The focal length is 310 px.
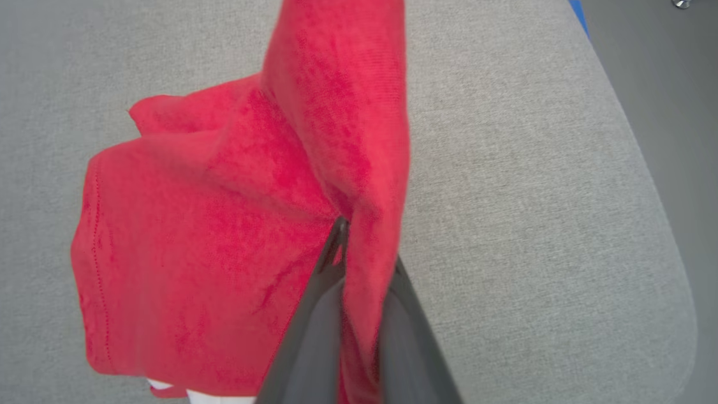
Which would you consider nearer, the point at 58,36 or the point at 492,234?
the point at 492,234

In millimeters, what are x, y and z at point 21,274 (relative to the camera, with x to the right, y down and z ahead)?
(-222, 48, 189)

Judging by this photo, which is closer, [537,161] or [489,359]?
[489,359]

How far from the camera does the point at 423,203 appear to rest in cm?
20.3

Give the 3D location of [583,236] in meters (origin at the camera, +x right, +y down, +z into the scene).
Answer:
(0.144, 0.022, 0.203)

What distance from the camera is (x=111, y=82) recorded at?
22.1 centimetres

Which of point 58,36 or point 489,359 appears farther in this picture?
point 58,36

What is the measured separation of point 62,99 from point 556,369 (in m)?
0.381

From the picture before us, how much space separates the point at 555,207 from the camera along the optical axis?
208mm

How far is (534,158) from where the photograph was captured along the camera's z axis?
0.215 metres

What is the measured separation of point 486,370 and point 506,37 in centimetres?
23.5

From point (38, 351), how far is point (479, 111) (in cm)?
32.9

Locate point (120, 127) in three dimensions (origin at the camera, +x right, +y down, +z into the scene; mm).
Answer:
(-168, -53, 211)

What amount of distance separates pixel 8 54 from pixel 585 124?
45.7cm

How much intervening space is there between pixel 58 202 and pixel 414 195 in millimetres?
239

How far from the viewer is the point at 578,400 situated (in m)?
0.182

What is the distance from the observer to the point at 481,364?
186 millimetres

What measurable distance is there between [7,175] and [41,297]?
0.308 feet

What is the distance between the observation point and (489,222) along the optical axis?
205mm

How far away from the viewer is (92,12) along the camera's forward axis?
0.795ft

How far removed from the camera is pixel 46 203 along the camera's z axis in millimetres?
198
